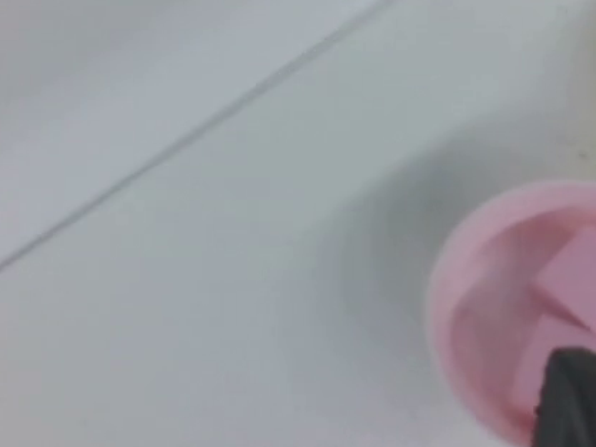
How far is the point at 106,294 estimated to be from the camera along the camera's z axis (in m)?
0.512

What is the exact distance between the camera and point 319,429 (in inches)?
18.78

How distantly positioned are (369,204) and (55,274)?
0.634 ft

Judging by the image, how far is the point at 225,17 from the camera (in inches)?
20.16

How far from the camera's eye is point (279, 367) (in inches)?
19.12

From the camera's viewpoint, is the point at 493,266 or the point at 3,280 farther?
the point at 3,280

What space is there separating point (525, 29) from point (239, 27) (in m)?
0.164

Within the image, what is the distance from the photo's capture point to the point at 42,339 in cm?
51.8

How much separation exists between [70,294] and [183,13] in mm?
182

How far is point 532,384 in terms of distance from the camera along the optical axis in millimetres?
455

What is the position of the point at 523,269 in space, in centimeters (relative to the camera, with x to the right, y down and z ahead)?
(12.0, 2.4, 46.2)

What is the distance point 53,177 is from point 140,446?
0.167 m

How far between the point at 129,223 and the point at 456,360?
0.204 meters

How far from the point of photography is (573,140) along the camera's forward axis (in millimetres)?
461

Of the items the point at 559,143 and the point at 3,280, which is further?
the point at 3,280

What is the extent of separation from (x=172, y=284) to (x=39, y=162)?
11.3 centimetres

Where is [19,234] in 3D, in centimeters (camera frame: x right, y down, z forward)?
(-16.8, 0.7, 52.1)

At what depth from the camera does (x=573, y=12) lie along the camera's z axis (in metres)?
0.472

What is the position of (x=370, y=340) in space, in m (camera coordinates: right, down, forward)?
(0.040, 0.064, 0.477)

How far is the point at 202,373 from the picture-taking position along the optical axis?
1.623ft
